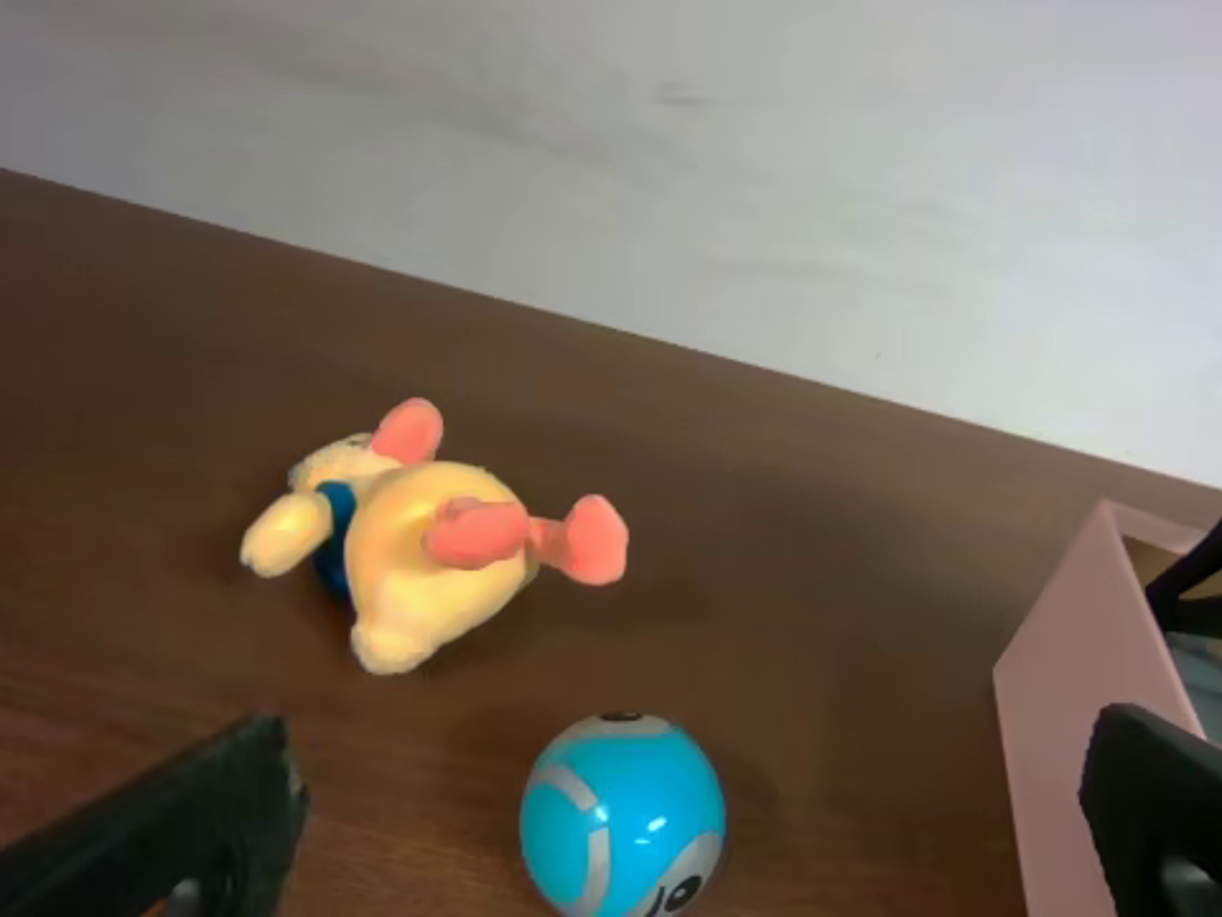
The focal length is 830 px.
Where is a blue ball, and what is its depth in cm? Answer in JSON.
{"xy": [622, 798], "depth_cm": 21.6}
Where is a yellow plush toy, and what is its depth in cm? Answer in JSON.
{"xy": [423, 538], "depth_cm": 25.7}
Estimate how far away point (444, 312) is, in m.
0.560
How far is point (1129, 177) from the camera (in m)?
0.547
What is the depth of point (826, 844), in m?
0.286
